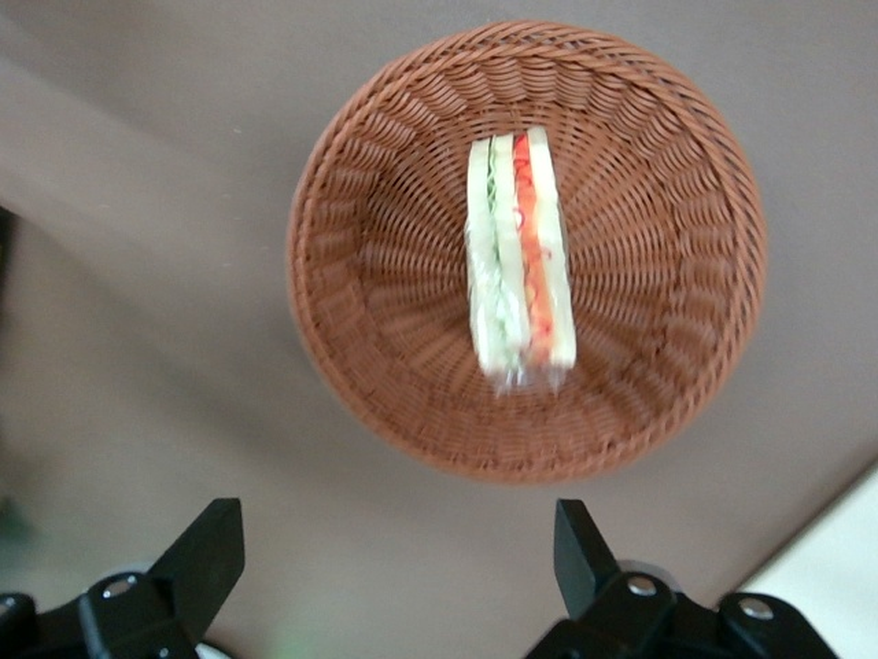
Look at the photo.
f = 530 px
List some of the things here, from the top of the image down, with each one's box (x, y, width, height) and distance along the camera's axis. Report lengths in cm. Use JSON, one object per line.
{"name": "brown wicker basket", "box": [288, 22, 478, 460], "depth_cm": 34.5}
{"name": "wrapped sandwich", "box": [466, 128, 110, 263], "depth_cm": 27.1}

